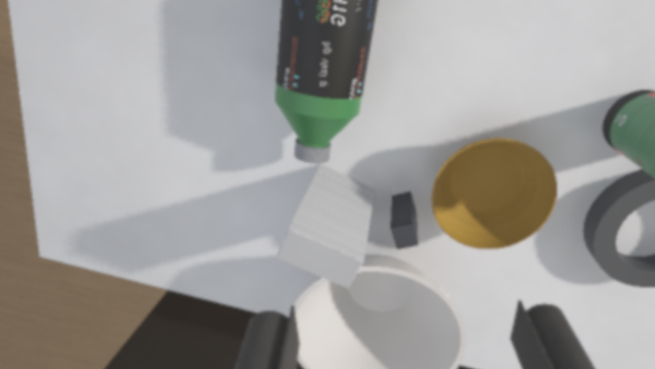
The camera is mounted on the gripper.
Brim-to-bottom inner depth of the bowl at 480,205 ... 4 centimetres
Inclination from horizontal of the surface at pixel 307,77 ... 7°
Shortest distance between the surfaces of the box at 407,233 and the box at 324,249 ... 2 centimetres
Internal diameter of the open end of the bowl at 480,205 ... 10 centimetres
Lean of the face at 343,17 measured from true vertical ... 64°
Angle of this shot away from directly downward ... 26°
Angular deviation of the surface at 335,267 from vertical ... 90°
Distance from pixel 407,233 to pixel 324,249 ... 8 centimetres
